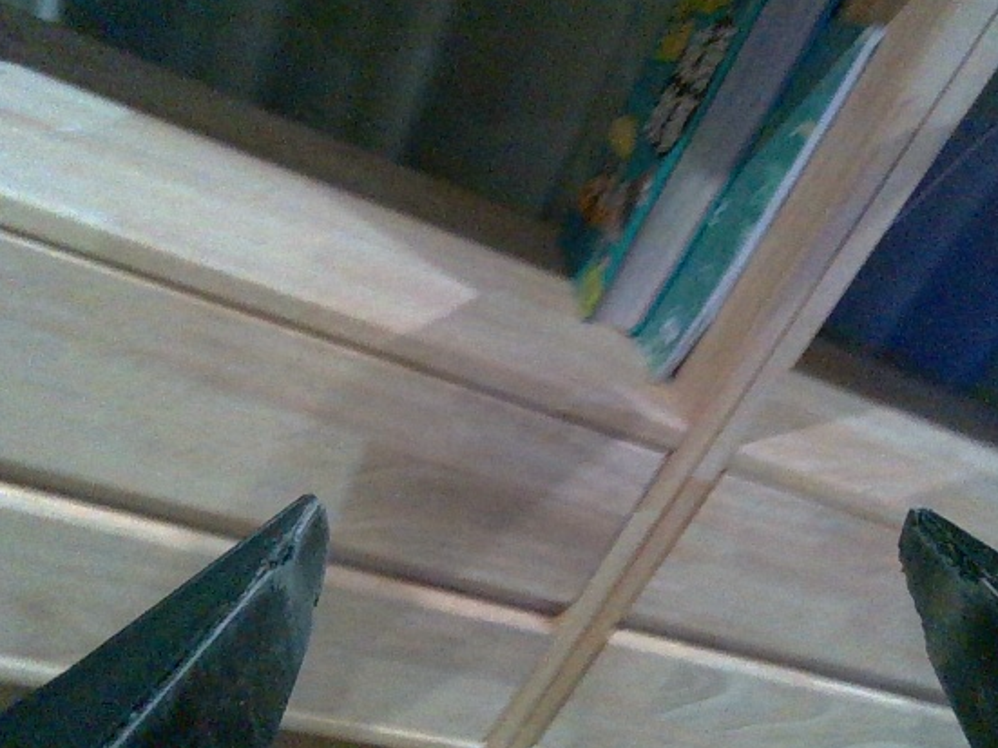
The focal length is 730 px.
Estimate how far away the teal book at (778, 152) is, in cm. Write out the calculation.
True size: about 22.1 cm
Edges: (650, 365), (854, 27)
Apparent size = sqrt((854 - 650)^2 + (365 - 27)^2) = 395 px
Distance = focal length * true size / apparent size = 730 * 22.1 / 395 = 40.8 cm
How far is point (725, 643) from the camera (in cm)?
52.9
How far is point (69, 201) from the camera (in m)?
0.338
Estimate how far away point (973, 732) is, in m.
0.086
